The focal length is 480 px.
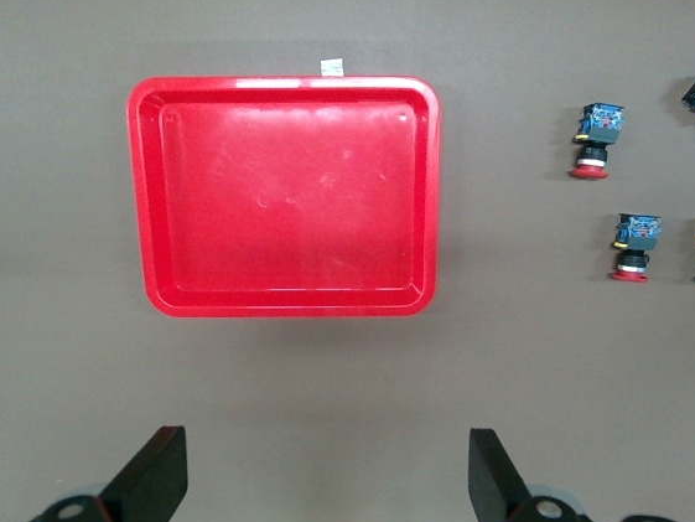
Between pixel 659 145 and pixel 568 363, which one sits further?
pixel 568 363

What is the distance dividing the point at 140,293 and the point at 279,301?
17.2cm

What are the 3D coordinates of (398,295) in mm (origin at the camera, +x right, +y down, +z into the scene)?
(61, 41, 572)

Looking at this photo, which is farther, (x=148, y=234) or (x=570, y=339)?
(x=570, y=339)

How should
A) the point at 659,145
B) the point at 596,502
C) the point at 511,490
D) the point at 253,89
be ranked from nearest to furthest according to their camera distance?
the point at 511,490, the point at 253,89, the point at 659,145, the point at 596,502

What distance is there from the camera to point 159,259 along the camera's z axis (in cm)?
55.5

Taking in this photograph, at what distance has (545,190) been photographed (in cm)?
55.3

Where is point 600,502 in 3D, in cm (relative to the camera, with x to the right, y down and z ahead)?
(34.7, 33.2, 64.8)

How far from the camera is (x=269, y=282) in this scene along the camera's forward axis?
0.58 meters

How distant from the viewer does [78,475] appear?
2.121ft

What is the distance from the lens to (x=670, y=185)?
0.55 m

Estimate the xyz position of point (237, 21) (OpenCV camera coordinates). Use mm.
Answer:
(-118, -257, 515)

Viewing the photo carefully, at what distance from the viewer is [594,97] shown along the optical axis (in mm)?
528

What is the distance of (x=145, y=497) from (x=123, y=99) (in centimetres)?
51.5

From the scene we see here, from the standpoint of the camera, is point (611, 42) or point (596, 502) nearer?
point (611, 42)

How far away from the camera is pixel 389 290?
0.58m

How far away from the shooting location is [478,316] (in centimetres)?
58.8

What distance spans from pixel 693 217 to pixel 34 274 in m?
0.79

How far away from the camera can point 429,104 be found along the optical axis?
506mm

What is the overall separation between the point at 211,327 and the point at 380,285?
21.5cm

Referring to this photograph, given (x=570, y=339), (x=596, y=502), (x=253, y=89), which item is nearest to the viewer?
(x=253, y=89)

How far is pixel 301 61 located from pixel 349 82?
64mm

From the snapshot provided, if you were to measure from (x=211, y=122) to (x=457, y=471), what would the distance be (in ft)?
1.77
